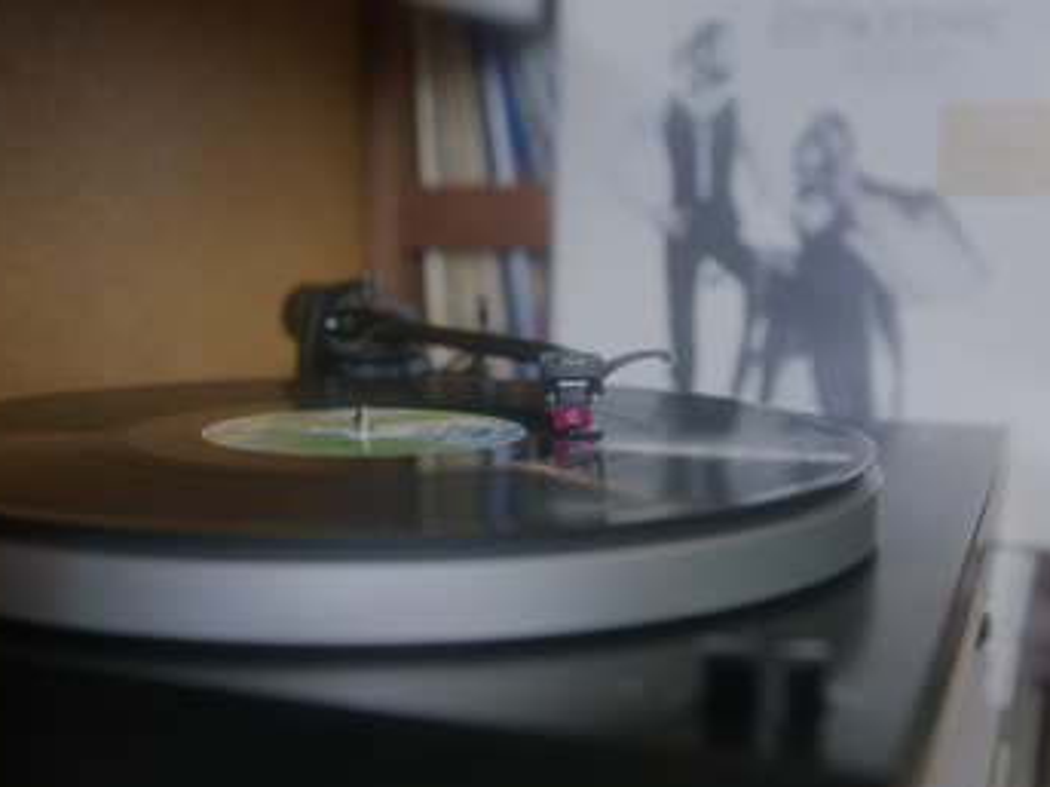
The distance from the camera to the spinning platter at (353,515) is 56.2 cm.
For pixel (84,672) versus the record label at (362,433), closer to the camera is pixel (84,672).
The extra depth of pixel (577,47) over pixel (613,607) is 50.7 cm.
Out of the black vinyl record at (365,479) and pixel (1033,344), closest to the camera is the black vinyl record at (365,479).
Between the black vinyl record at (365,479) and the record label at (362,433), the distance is 9.1 cm.
